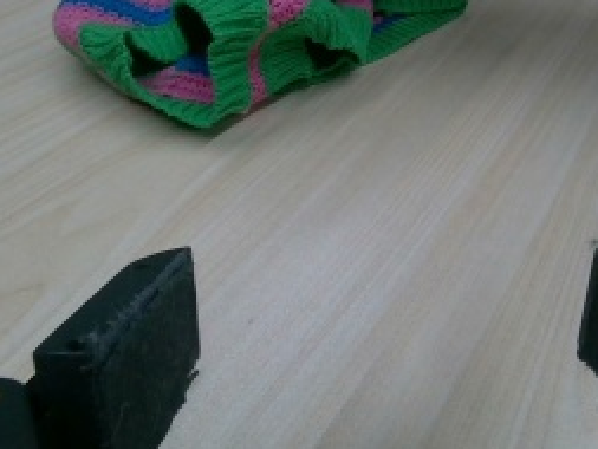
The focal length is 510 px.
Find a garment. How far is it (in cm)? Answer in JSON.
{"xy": [192, 31], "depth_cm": 22.7}
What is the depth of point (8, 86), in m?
0.238
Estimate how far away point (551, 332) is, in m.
0.167
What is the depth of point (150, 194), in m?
0.198
